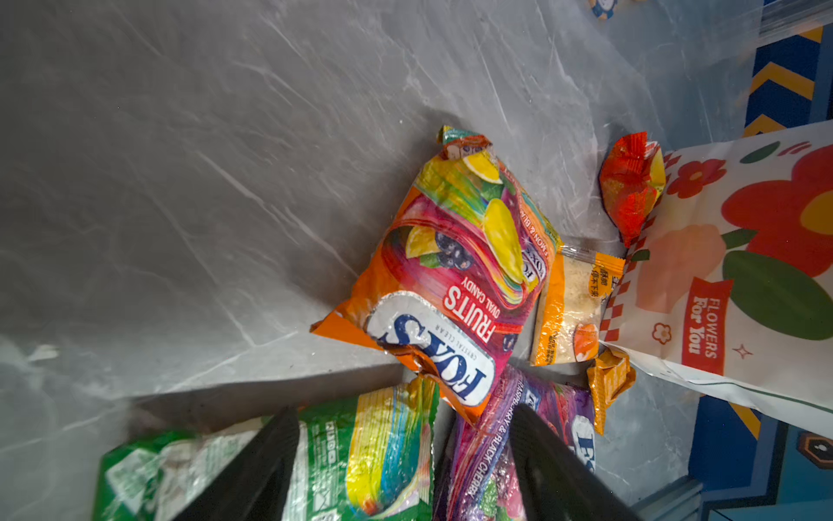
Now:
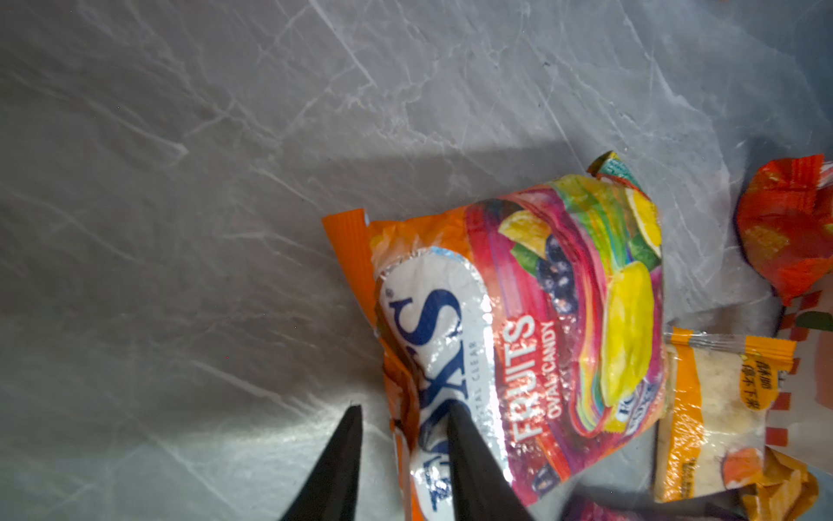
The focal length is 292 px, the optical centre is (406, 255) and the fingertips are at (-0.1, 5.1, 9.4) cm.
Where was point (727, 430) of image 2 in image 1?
[579, 310]
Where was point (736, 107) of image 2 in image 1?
[604, 98]
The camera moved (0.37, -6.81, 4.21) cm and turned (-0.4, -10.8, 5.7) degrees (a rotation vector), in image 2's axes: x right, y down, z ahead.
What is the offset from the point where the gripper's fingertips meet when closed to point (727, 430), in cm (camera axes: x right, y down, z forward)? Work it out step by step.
In image 1: (579, 310)
Lens distortion: small
Without the rotation = (579, 310) rotated by (0.4, 10.8, -5.7) degrees = (669, 293)
Disparity in y = 293 − 430 = -137 px
Pixels from centre = 293 − 255 = 38 px
Depth = (focal length × move down − pixels from centre × move ahead) ÷ disparity = (292 × (-6.81) − 38 × 4.21) ÷ (-137) = (-1988.52 − 159.98) ÷ (-137) = -2148.5 ÷ (-137) = 15.7 cm
Right of the camera ≈ 17.3 cm
Down from the camera ≈ 8.8 cm
From the fingertips = (right, down, depth) − fingertips = (17.3, 8.8, 15.7) − (-0.1, 5.1, 9.4) = (17.4, 3.7, 6.3) cm
Between the fingers? no
